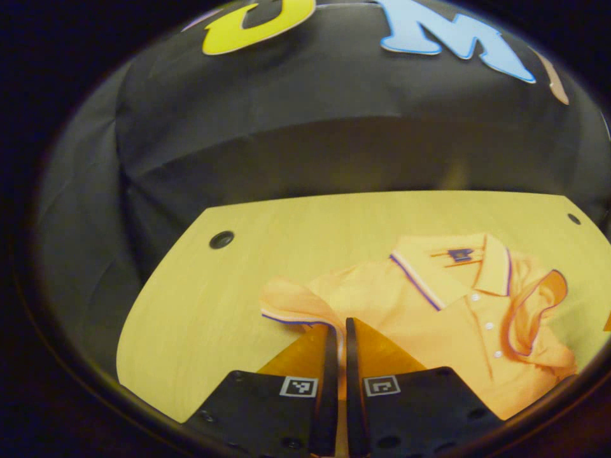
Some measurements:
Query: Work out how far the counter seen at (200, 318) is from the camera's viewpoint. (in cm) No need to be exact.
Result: It's 24 cm away.
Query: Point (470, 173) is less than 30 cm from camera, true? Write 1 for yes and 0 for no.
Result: 0
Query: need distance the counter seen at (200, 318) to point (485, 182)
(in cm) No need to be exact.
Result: It's about 68 cm.
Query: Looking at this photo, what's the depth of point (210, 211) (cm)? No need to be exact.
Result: Looks like 53 cm.
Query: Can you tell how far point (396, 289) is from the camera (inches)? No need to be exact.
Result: Roughly 9 in from the viewpoint.
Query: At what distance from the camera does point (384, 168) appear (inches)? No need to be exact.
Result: Its depth is about 16 in.
